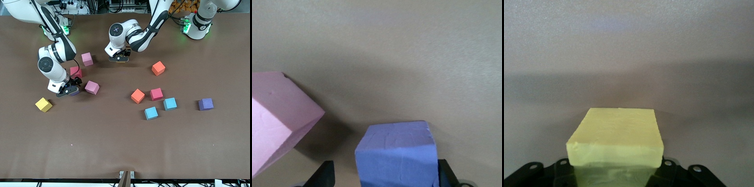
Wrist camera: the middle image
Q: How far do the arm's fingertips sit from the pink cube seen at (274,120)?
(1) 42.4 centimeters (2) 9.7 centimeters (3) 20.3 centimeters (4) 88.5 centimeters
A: (2)
